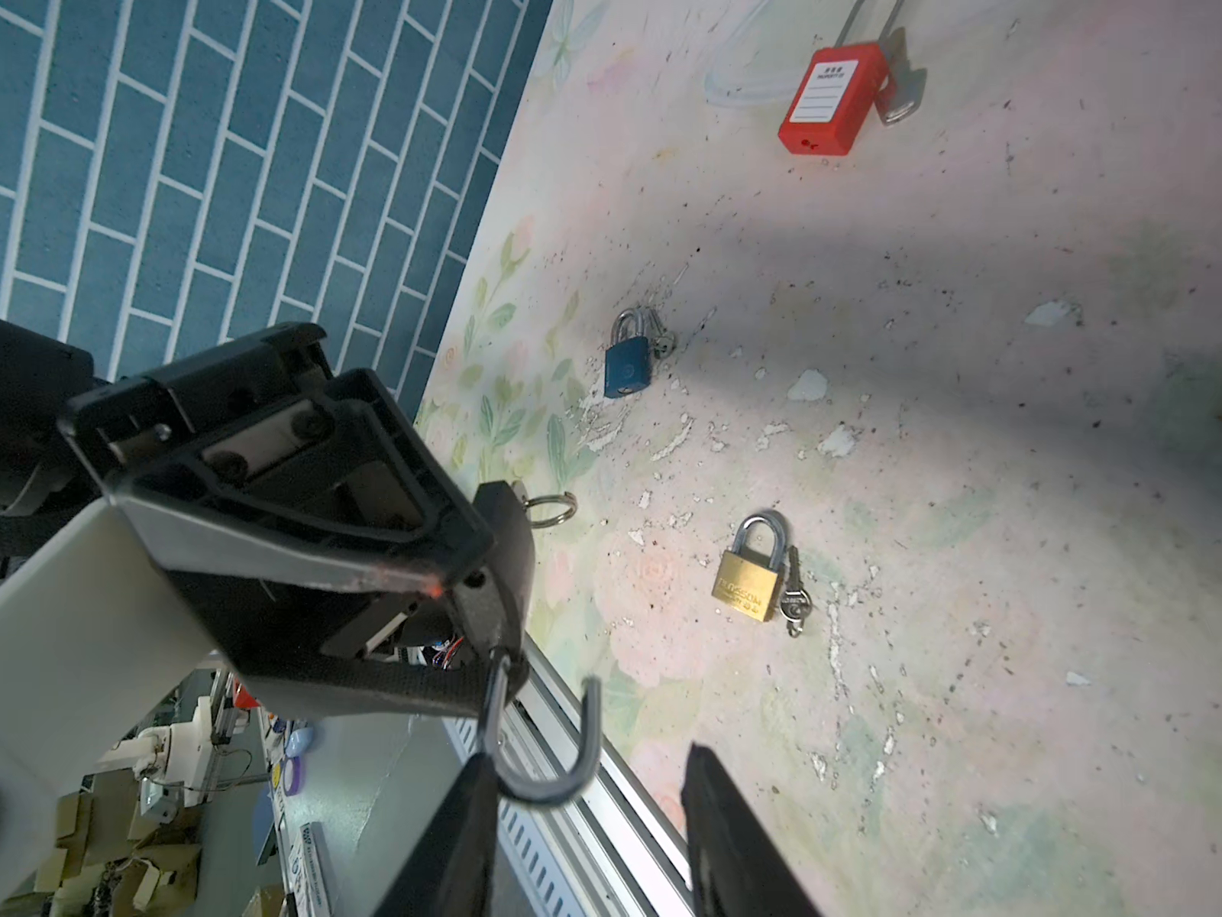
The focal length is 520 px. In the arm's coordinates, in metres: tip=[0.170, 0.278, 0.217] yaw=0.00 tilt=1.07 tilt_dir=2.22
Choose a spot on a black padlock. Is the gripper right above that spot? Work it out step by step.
Black padlock: pixel (503, 547)
Where the gripper would land: (923, 704)
Gap right in the picture ≈ -0.019 m
Gap up in the picture ≈ 0.041 m
Picture right, in the arm's axes = (cos(yaw), sin(yaw)) = (cos(0.00), sin(0.00)) = (1.000, 0.000)
Picture up, in the arm's axes = (-sin(yaw), cos(yaw)) = (0.000, 1.000)
Move = gap right * picture right + gap up * picture up = -0.019 * (1.000, 0.000) + 0.041 * (0.000, 1.000) = (-0.019, 0.041) m
Target = tip + move = (0.170, 0.278) + (-0.019, 0.041) = (0.151, 0.319) m
Length of the move = sqrt((-0.019)^2 + 0.041^2) = 0.045 m
Lined up (within 0.02 m)? 0.045 >= 0.02, so no
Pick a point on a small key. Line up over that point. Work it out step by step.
Small key: pixel (793, 604)
Where the gripper would land: (923, 704)
Gap right in the picture ≈ -0.052 m
Gap up in the picture ≈ 0.043 m
Picture right, in the arm's axes = (cos(yaw), sin(yaw)) = (cos(0.00), sin(0.00)) = (1.000, 0.000)
Picture up, in the arm's axes = (-sin(yaw), cos(yaw)) = (0.000, 1.000)
Move = gap right * picture right + gap up * picture up = -0.052 * (1.000, 0.000) + 0.043 * (0.000, 1.000) = (-0.052, 0.043) m
Target = tip + move = (0.170, 0.278) + (-0.052, 0.043) = (0.118, 0.321) m
Length of the move = sqrt((-0.052)^2 + 0.043^2) = 0.067 m
Lined up to begin with (within 0.02 m)? 0.067 >= 0.02, so no
